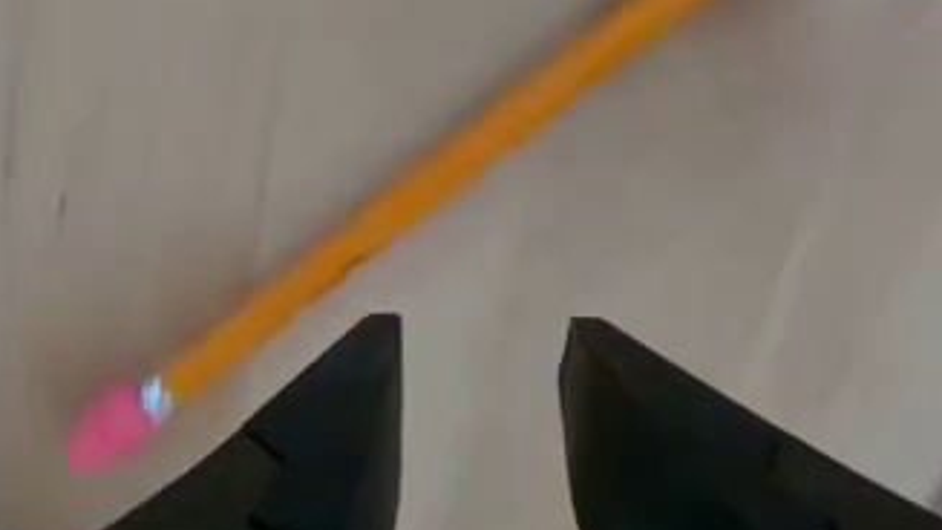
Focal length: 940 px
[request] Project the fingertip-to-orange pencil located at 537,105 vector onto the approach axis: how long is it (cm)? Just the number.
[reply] 5.3
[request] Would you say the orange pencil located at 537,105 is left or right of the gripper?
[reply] right
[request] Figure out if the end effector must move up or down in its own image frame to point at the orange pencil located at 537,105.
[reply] up
